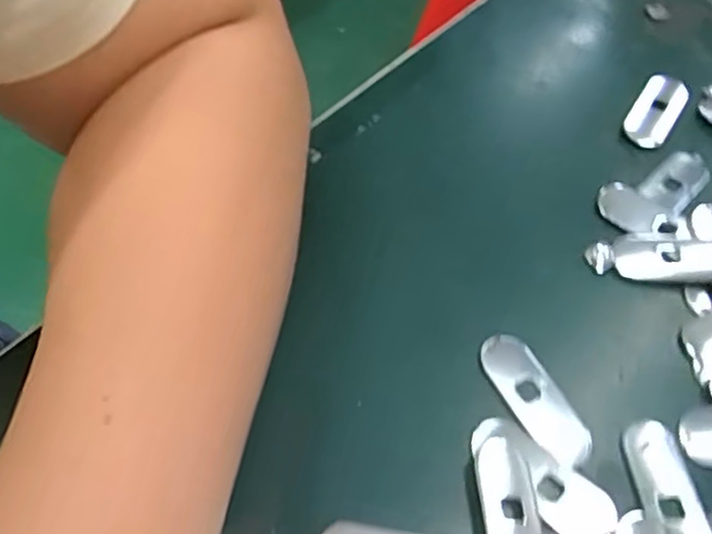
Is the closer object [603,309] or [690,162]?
[603,309]

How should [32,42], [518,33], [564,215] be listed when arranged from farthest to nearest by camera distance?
[518,33] > [564,215] > [32,42]

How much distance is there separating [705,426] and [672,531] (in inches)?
1.60

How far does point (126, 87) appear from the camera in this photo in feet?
0.665

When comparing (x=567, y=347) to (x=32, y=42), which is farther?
(x=567, y=347)

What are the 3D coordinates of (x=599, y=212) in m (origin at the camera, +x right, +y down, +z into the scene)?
(0.103, -0.023, 0.289)

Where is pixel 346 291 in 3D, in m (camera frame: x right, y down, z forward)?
(-0.003, 0.009, 0.253)

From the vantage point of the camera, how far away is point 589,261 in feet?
0.887

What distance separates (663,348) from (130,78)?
206mm

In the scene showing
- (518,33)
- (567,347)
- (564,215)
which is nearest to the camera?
(567,347)

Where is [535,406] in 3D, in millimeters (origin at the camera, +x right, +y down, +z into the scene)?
(62, 48, 236)

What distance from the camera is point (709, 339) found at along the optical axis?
0.254 m

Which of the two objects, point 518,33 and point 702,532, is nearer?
point 702,532

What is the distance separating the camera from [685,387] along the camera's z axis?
9.60 inches

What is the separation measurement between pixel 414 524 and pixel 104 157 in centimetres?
14.2

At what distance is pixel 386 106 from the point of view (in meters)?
0.311

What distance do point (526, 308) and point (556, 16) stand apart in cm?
17.1

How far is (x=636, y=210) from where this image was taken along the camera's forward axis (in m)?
0.285

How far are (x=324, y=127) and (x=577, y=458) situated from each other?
0.557 feet

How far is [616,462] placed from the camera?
0.742ft

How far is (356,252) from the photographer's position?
26.3 centimetres

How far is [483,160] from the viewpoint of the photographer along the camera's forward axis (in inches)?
11.60

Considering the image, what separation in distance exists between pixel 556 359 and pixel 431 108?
0.430 feet
